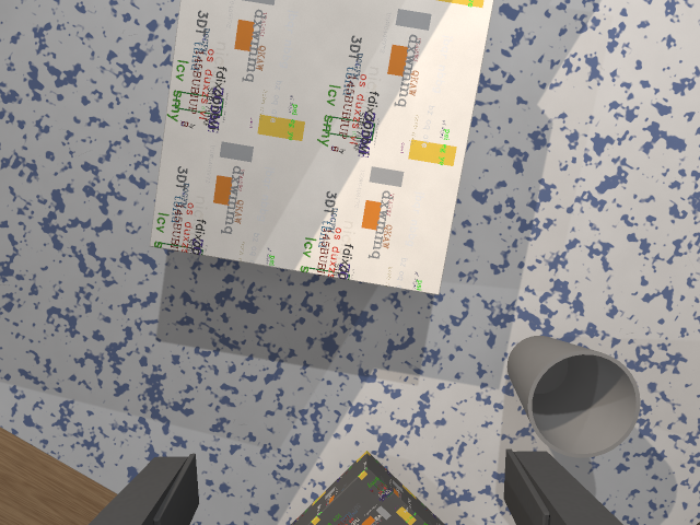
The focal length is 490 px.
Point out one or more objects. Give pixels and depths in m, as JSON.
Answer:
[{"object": "box", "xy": [321, 135], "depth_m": 0.350}, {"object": "cup", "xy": [574, 395], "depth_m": 0.422}]

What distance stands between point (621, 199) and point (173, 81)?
38.5 centimetres

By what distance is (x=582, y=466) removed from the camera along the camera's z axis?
45.6 cm

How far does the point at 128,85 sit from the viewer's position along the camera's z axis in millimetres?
435

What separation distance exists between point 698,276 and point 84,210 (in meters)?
0.560

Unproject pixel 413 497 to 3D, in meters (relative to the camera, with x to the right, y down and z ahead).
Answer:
(0.060, 0.221, 0.459)

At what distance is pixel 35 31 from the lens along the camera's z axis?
1.420 feet

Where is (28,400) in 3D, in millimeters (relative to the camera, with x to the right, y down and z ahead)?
(-308, 133, 466)

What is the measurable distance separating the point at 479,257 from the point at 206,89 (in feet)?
0.878

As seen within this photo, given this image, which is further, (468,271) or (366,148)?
(468,271)

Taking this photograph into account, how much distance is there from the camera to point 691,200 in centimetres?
43.1

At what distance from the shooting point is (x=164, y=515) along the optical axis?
0.079 meters

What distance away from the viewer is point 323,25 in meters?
0.342

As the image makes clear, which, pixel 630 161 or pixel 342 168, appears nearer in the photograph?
pixel 342 168

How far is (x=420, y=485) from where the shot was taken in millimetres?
463

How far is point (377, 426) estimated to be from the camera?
18.05 inches

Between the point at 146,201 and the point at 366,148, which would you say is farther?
the point at 146,201

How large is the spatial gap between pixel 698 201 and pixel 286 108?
0.368 meters
